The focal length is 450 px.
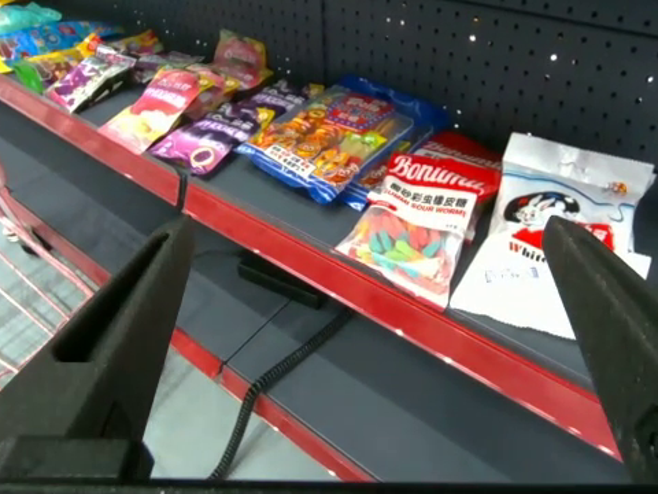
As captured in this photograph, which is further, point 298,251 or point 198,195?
point 198,195

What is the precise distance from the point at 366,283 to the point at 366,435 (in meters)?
0.414

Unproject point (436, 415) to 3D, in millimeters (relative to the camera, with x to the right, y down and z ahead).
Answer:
(184, 284, 762)

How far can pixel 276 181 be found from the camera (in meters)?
0.564

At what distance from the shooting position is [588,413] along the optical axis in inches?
14.49

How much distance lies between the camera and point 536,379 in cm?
38.3

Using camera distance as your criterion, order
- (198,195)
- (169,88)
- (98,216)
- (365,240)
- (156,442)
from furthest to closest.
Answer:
1. (98,216)
2. (156,442)
3. (169,88)
4. (198,195)
5. (365,240)

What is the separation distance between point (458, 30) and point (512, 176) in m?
0.210

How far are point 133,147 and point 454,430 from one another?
0.662 m

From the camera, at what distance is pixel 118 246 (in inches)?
42.21

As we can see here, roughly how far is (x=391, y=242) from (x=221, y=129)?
1.035ft

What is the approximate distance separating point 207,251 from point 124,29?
50.7 centimetres

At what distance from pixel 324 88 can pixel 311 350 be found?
0.470 m

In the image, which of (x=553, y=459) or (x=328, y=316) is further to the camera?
(x=328, y=316)

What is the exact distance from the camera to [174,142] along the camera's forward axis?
0.615m

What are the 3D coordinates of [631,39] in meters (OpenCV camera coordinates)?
(0.307, -0.211, 0.454)

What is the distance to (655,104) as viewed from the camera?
474 mm

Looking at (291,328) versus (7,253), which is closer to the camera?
(291,328)

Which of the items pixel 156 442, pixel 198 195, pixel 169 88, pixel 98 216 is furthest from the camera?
pixel 98 216

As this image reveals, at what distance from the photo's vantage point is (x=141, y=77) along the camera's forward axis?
30.29 inches

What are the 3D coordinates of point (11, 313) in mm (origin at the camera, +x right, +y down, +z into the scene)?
(-743, 156, 1072)

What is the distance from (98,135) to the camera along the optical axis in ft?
2.202

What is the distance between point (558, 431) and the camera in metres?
0.731
